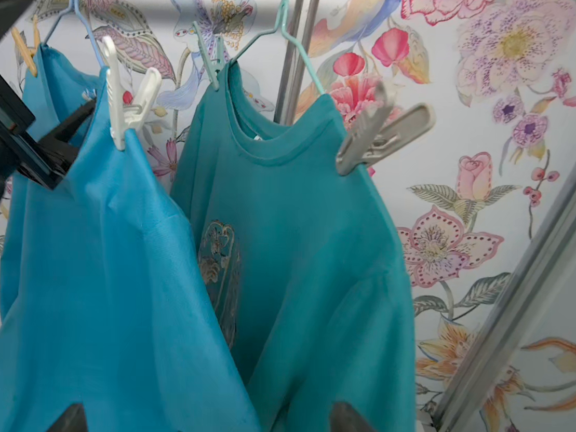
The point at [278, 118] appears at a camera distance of 33 cm.
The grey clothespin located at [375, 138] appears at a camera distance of 20 cm.
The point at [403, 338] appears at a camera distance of 19 cm.
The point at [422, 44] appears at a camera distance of 54 cm.
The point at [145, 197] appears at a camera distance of 23 cm.
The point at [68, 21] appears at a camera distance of 48 cm.
